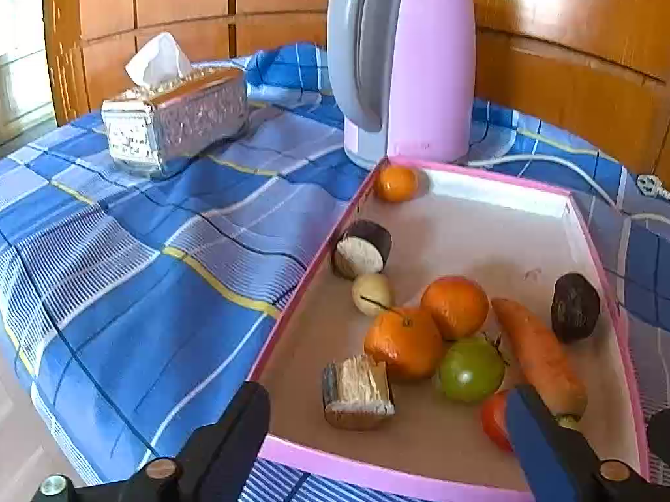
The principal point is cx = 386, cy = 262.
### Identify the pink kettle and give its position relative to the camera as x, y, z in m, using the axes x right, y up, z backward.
0.022, 0.199, -0.328

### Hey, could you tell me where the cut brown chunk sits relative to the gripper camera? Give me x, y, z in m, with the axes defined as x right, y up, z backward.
-0.012, -0.049, -0.166

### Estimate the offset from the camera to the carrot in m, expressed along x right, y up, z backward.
0.080, -0.039, -0.194

